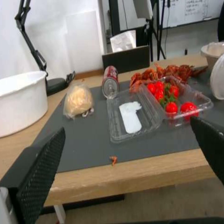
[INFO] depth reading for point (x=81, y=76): 80 centimetres
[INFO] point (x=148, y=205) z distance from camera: 107 centimetres
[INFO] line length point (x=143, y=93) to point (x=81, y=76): 48 centimetres
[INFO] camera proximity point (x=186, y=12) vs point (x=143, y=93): Point (x=143, y=93)
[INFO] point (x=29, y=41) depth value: 69 centimetres
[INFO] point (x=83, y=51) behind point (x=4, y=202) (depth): 71 centimetres
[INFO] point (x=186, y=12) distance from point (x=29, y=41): 252 centimetres
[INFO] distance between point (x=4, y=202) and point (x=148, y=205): 116 centimetres
